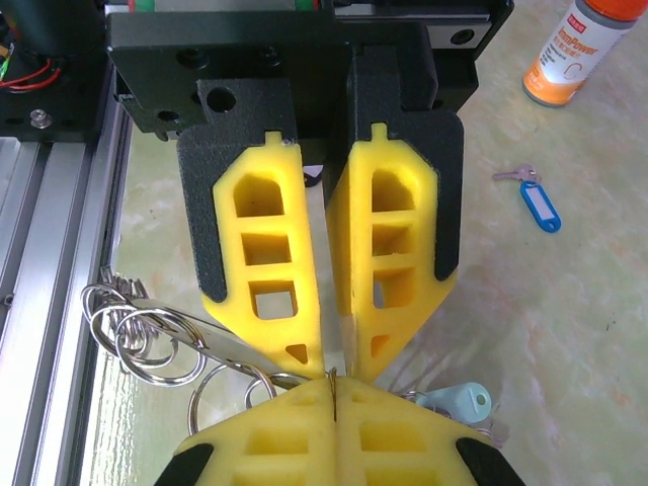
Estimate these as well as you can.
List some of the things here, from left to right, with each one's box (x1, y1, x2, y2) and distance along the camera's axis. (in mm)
1. blue key tag: [416, 383, 492, 425]; 228 mm
2. small silver key: [493, 164, 542, 183]; 338 mm
3. blue key tag: [520, 181, 562, 233]; 325 mm
4. white orange bottle: [522, 0, 648, 106]; 326 mm

